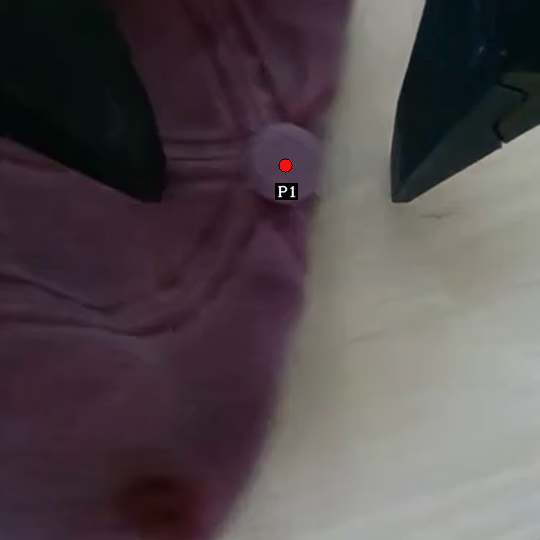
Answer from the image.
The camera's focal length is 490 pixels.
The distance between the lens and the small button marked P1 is 10.2cm.
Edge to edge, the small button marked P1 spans 1.5cm.
